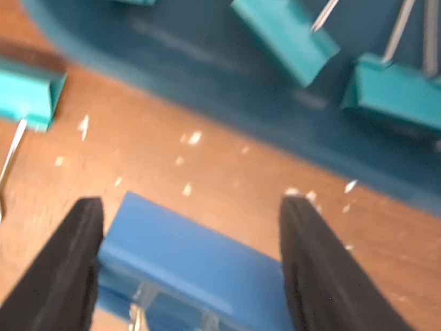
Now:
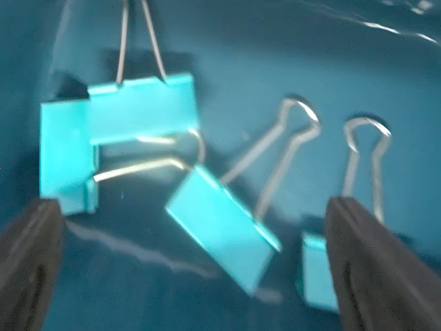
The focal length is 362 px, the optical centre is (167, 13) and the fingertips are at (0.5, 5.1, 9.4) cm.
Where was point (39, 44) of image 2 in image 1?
out of view
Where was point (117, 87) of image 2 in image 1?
out of view
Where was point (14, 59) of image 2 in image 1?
out of view
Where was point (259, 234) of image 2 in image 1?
[317, 42]
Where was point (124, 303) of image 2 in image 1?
[178, 81]
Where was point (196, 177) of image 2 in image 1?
out of view
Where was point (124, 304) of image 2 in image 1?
[178, 81]
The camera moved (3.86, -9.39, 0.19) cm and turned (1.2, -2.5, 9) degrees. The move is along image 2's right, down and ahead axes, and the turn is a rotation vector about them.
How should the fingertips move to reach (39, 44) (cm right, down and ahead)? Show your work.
In image 1: out of view, so can't triangulate
Depth ~ 19.3 cm
Right of the camera ~ -6.9 cm
Down from the camera ~ 1.5 cm
Offset = (right, down, depth) - fingertips = (-6.9, 1.5, 19.3) - (0.5, 5.1, 9.4) = (-7.4, -3.6, 9.9) cm
Between the fingers? no
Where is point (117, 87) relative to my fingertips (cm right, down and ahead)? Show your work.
In image 1: out of view, so can't triangulate
Depth ~ 18.1 cm
Right of the camera ~ -2.5 cm
Down from the camera ~ 3.4 cm
Offset = (right, down, depth) - fingertips = (-2.5, 3.4, 18.1) - (0.5, 5.1, 9.4) = (-3.0, -1.7, 8.7) cm
Between the fingers? no
